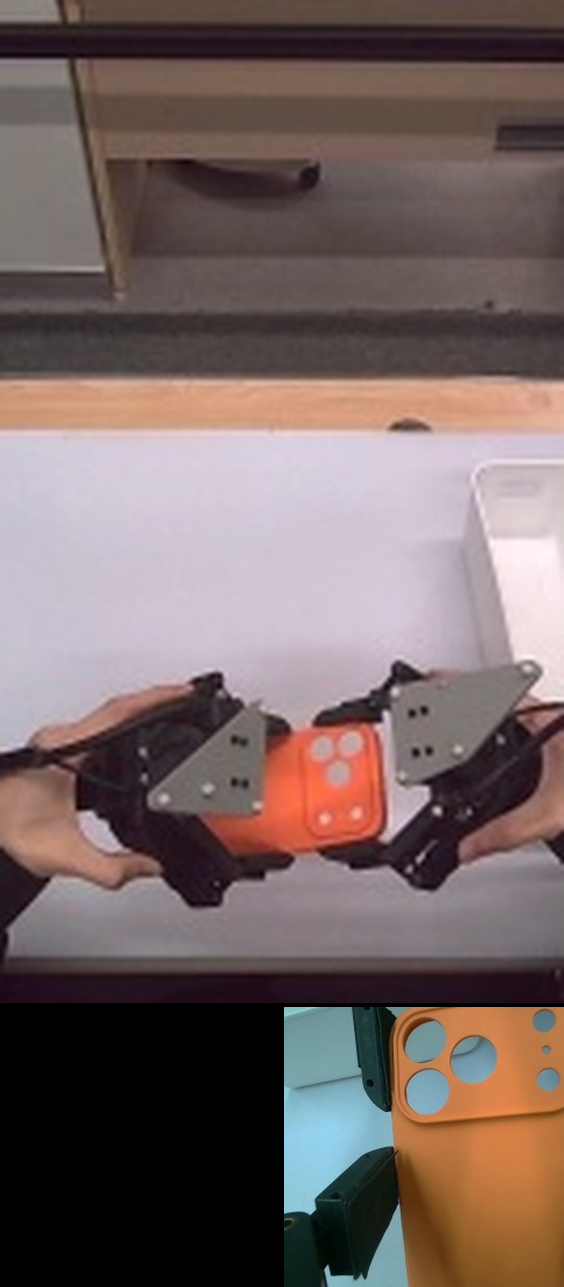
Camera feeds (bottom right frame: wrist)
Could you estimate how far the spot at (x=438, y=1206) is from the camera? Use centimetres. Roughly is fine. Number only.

9

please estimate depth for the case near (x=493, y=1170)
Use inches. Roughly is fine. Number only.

3

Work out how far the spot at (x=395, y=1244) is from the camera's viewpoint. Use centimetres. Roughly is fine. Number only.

22

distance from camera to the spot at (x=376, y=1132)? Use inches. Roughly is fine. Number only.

11

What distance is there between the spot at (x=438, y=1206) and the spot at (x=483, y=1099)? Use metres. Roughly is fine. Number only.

0.04

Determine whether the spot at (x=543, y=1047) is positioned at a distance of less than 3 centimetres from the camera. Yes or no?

no

